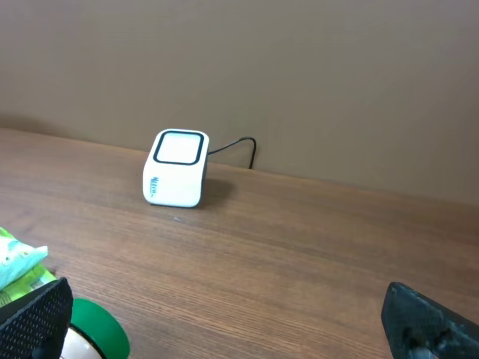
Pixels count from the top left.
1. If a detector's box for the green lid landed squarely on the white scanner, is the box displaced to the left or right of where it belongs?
Right.
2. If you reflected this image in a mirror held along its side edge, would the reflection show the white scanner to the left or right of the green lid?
Left.
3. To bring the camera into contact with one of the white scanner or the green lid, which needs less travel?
The green lid.
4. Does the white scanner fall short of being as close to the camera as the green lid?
Yes.
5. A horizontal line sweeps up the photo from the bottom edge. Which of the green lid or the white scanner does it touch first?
The green lid.
